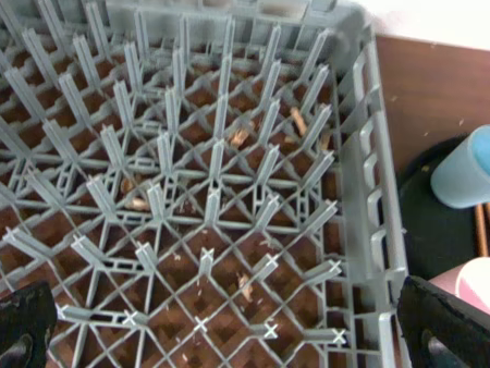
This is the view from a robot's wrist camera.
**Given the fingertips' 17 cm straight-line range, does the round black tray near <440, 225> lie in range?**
no

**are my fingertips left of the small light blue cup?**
yes

